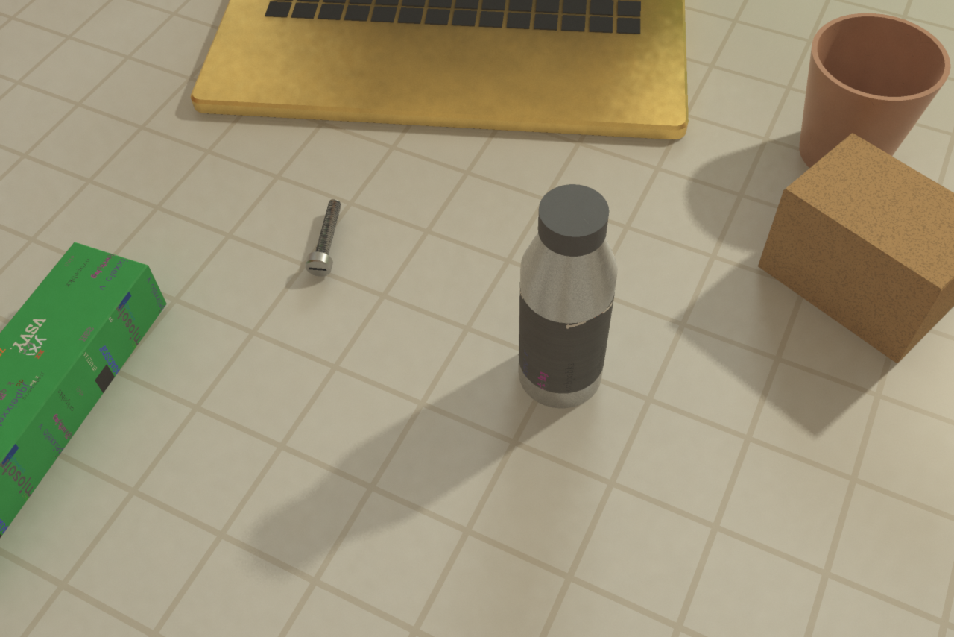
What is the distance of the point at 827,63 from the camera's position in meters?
0.579

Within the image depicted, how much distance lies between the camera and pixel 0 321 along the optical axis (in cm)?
54.3

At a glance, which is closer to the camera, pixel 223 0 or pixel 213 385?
pixel 213 385

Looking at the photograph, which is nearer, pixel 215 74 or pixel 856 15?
pixel 856 15

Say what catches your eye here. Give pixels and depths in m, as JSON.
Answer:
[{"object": "bottle", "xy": [566, 298], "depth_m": 0.427}, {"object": "box", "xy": [867, 245], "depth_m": 0.479}]

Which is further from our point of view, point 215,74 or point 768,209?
point 215,74

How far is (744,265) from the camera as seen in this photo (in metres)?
0.553

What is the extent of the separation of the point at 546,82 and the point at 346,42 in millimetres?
142

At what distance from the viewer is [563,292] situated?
1.395 feet

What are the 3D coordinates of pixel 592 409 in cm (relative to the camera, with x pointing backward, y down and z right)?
(-50.0, 4.8, 6.0)

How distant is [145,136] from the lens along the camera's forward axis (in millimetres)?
628

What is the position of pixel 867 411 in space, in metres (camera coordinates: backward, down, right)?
(-0.496, 0.048, 0.202)

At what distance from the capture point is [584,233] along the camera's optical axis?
0.402 m

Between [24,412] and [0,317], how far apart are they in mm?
106

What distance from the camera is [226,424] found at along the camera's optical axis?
501mm

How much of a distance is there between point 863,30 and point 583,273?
0.918 ft

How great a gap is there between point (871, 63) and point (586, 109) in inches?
6.82

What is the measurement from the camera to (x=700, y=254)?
0.559 meters
